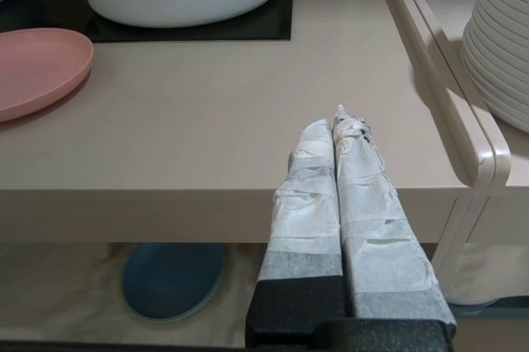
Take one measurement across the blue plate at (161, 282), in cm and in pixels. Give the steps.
True size ~ 17.5 cm
Edge pixels: (122, 282), (219, 282)
Size in the image = 219 - 122 = 97 px
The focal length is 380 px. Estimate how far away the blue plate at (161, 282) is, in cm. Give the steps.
Distance = focal length * true size / size in the image = 380 * 17.5 / 97 = 68.6 cm
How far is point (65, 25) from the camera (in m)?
0.524
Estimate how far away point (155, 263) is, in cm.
68.5
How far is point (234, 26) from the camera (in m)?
0.518
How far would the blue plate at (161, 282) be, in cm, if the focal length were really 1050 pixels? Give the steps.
Distance = focal length * true size / size in the image = 1050 * 17.5 / 97 = 189.4 cm
